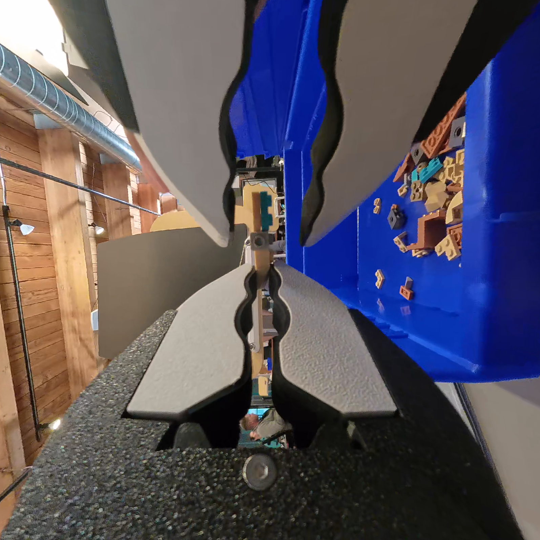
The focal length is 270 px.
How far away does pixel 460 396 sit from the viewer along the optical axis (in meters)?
0.187

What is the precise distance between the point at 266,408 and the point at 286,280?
156.02 inches

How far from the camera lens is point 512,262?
0.108 meters

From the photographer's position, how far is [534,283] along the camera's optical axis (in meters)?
0.108

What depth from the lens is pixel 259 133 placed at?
1.305 feet

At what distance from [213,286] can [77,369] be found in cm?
415.8

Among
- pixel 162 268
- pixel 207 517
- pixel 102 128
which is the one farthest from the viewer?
pixel 102 128

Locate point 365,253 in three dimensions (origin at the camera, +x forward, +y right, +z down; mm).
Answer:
(358, 123, -20)

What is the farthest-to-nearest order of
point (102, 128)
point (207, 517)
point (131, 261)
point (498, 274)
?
point (102, 128) → point (131, 261) → point (498, 274) → point (207, 517)

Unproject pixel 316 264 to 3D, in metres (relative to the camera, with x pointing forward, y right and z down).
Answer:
(0.389, 0.065, -0.007)

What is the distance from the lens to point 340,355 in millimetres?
77

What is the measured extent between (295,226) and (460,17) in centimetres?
33.2

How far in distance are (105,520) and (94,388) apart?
1.28 inches

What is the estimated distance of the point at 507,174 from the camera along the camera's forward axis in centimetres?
10.7

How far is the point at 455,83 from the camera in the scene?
0.224 feet

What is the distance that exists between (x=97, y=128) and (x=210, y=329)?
363.3 centimetres

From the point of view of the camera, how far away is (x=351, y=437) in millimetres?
59

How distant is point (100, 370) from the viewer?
10.834 feet

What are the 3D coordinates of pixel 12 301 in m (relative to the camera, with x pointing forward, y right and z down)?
(2.631, -2.564, 0.319)

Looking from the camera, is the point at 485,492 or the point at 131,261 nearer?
the point at 485,492

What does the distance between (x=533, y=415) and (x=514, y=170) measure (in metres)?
0.125

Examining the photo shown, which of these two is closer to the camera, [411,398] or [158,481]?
[158,481]
